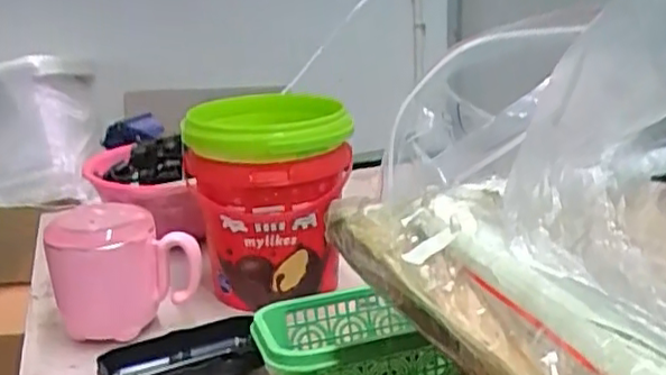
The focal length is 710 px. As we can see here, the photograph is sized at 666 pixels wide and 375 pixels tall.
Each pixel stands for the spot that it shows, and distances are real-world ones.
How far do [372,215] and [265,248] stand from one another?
18.7 cm

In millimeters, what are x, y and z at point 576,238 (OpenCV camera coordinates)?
(96, 20, 280)

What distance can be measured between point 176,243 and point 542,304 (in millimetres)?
343

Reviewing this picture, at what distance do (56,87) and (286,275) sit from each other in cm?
133.2

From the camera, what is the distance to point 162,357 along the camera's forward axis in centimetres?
48.8

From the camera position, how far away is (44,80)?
5.581 feet

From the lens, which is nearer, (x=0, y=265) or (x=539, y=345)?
(x=539, y=345)

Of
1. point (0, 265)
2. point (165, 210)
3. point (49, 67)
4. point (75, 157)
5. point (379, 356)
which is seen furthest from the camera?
point (49, 67)

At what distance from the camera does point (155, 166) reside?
0.704 m

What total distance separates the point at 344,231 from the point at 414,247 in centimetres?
6.7

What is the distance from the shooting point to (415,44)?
1805mm

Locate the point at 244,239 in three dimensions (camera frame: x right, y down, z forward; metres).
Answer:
(-0.068, 0.040, 0.546)

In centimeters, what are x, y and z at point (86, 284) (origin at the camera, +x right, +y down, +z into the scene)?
(-17.9, 7.1, 51.6)

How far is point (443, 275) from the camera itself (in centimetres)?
29.8

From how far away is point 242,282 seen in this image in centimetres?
57.1

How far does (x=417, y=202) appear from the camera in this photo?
0.347 m

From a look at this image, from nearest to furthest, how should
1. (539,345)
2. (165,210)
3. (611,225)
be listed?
1. (539,345)
2. (611,225)
3. (165,210)

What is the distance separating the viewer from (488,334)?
252 millimetres

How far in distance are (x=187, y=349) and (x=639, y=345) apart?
0.356m

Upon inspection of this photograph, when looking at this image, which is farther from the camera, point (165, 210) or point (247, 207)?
point (165, 210)

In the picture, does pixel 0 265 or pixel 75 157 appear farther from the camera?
pixel 75 157

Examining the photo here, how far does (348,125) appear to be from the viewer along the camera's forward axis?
559 mm

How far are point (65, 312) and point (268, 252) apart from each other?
0.521 ft
